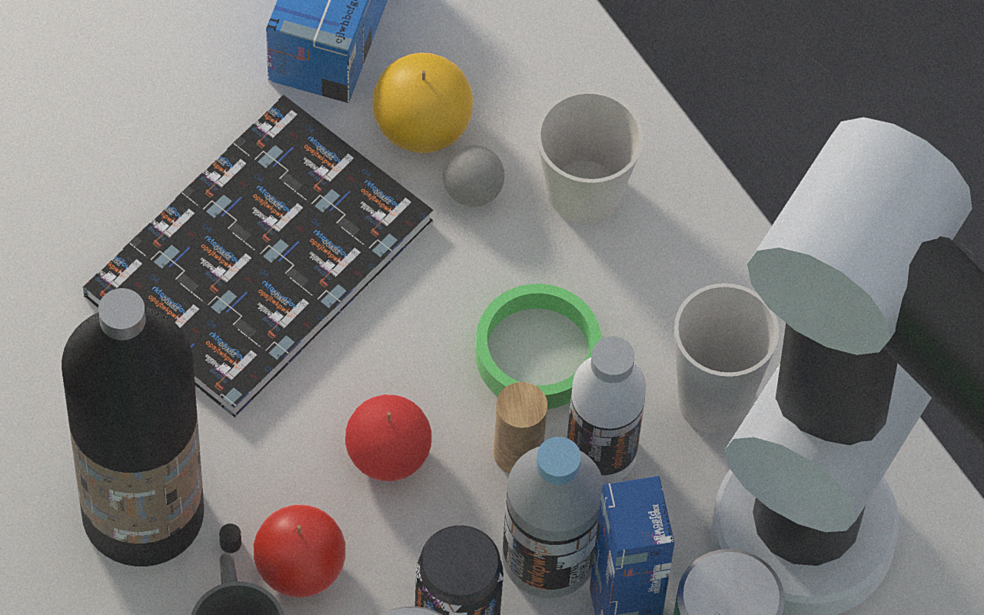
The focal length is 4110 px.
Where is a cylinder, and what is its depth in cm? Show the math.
Position in the image: (518, 423)
Edge pixels: (495, 426), (544, 429)
Size in pixels = √((544 - 495)² + (429 - 426)²) = 49 px
Real size ≈ 3.5 cm
Depth = focal length · real size / size in pixels = 4110 · 3.5 / 49 = 293.6 cm
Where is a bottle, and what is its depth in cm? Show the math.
Position in the image: (134, 431)
Edge pixels: (71, 435), (197, 419)
Size in pixels = √((197 - 71)² + (435 - 419)²) = 127 px
Real size ≈ 8.6 cm
Depth = focal length · real size / size in pixels = 4110 · 8.6 / 127 = 278.3 cm
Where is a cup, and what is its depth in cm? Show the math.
Position in the image: (722, 354)
Edge pixels: (676, 358), (770, 358)
Size in pixels = 770 - 676 = 94 px
Real size ≈ 6.7 cm
Depth = focal length · real size / size in pixels = 4110 · 6.7 / 94 = 292.9 cm
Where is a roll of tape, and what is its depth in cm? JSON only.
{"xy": [526, 301], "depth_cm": 302.7}
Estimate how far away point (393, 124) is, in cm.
305.2
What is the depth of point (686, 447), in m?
2.99
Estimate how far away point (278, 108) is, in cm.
309.3
